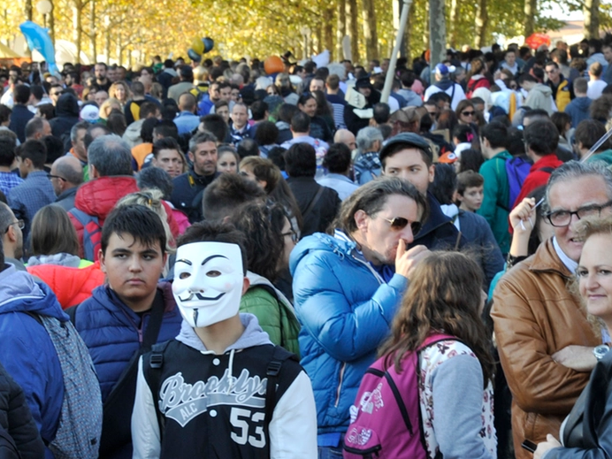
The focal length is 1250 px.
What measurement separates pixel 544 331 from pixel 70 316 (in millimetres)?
2026

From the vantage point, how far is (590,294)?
3564 millimetres

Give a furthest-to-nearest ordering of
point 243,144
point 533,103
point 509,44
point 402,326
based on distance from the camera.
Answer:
point 509,44 → point 533,103 → point 243,144 → point 402,326

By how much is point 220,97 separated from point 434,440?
1294 centimetres

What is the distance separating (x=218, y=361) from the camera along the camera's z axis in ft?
12.1

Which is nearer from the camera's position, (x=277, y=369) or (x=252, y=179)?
(x=277, y=369)

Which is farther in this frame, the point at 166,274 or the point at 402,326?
the point at 166,274

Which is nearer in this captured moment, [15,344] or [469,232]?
[15,344]

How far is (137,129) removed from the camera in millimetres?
12388

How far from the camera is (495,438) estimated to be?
435 cm

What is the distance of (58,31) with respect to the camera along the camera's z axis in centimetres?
7140

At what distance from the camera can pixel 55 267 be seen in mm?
5143

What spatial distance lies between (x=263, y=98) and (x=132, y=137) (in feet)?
17.4

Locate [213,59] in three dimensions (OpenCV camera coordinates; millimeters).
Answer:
(-2055, -3764, 27696)

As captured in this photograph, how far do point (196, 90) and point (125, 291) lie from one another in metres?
14.7

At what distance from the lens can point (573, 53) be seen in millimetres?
26738

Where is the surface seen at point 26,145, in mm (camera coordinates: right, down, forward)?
(-2083, -628, 9175)

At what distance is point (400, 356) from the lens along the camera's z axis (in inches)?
167

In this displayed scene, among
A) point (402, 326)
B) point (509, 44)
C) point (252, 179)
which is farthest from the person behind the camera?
point (509, 44)

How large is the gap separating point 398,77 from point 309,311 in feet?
61.9

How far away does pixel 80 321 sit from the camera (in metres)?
4.37

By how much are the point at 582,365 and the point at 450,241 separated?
88.2 inches

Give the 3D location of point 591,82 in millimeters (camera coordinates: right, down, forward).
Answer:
(3874, -1998, 17482)
